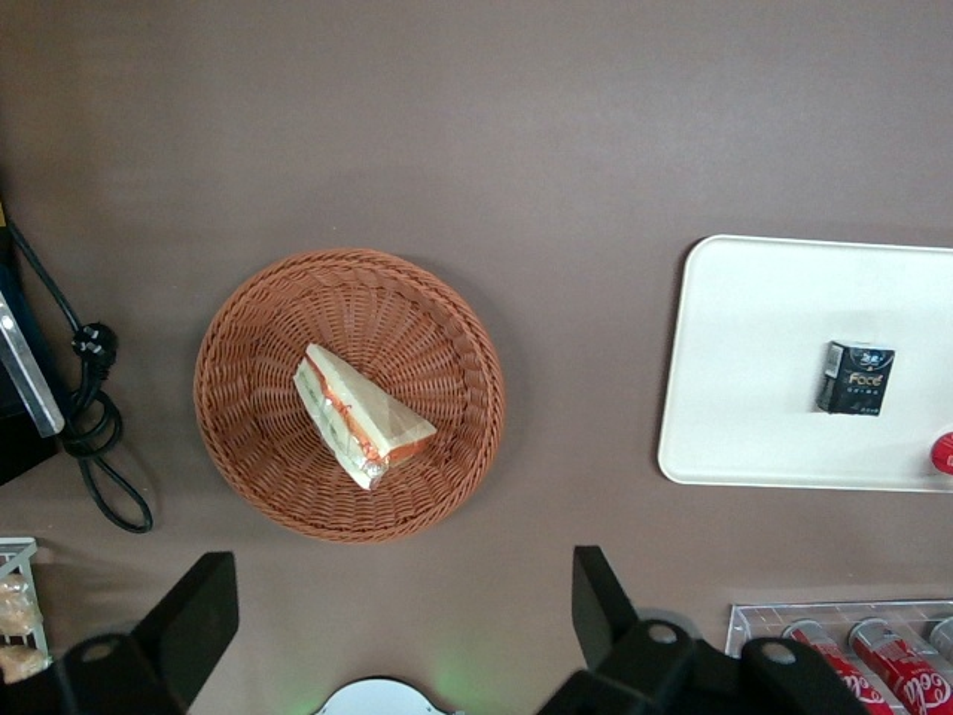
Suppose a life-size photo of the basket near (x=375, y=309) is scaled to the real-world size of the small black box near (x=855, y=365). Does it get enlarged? no
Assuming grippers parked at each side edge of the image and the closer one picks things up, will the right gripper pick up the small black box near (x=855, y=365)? yes
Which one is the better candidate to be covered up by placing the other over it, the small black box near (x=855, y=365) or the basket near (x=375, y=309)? the small black box
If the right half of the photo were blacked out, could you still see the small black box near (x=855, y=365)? no
